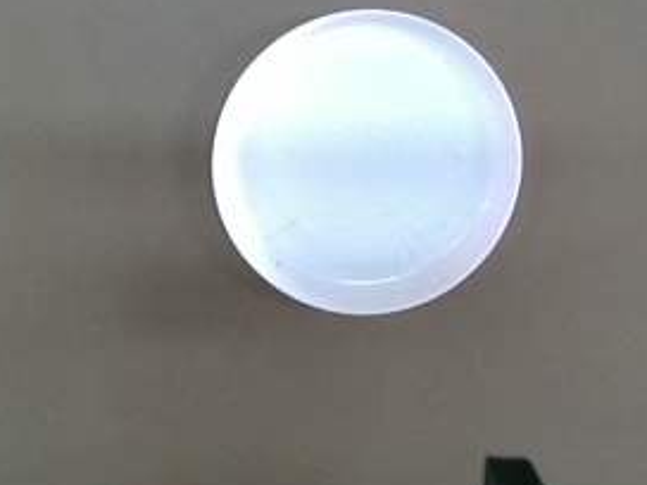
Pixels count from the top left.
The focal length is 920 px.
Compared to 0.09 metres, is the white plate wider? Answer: Yes
